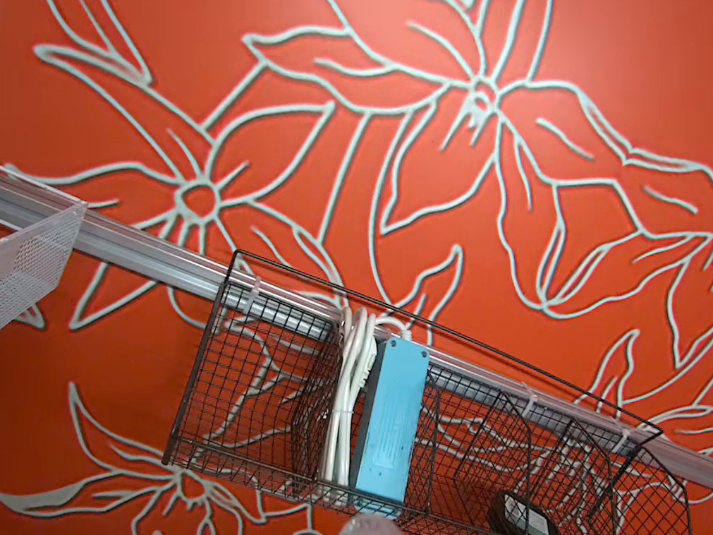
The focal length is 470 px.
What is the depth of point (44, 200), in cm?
42.4
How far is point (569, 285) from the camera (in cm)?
56.0
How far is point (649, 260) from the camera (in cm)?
56.2
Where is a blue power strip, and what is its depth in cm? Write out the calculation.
Pixel: (396, 380)
Opposite edges: (363, 413), (417, 423)
Apparent size = sqrt((417 - 363)^2 + (423 - 413)^2) = 55 px
Actual size ≈ 5.5 cm
Depth = focal length * actual size / apparent size = 470 * 5.5 / 55 = 47.0 cm
